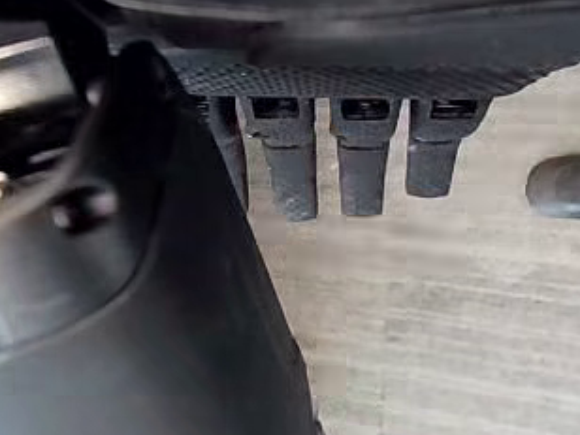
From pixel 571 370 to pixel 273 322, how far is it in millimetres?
659

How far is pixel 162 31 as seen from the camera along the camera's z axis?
0.214 ft

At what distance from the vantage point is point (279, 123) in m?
0.131

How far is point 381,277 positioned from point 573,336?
0.232 meters

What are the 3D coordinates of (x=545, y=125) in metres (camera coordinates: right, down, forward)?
(0.270, -0.096, 0.573)

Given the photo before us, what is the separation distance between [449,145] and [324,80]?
0.239ft

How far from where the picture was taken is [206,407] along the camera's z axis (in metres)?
0.071

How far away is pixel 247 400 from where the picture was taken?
0.076m

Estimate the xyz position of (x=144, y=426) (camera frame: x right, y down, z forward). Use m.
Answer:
(-0.016, 0.023, 0.068)

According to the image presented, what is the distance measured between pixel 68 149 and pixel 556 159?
0.593 metres

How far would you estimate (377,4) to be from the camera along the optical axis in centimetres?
5.8

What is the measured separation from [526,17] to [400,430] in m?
0.796

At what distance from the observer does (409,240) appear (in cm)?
70.3

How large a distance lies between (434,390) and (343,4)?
746mm

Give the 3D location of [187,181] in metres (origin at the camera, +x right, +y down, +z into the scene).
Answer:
(-0.012, -0.004, 0.068)

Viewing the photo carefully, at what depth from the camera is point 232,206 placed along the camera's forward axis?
7.5 centimetres

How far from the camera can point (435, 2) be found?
0.058 metres

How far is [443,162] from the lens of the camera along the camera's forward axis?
154 millimetres
